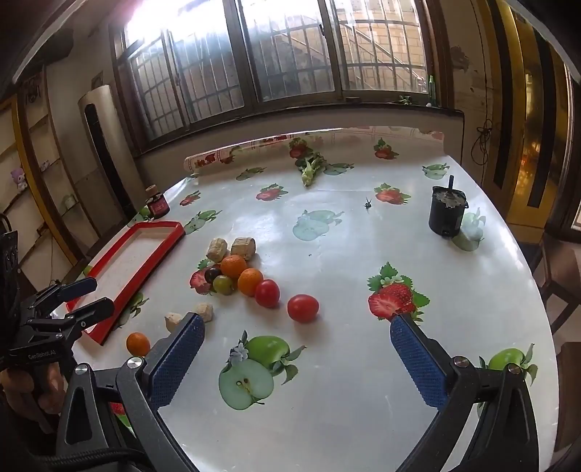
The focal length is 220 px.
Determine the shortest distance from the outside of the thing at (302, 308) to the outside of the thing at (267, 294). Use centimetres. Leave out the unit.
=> 2.3
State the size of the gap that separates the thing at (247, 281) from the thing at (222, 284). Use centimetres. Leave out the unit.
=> 2.5
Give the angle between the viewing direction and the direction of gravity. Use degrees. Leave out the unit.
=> 55
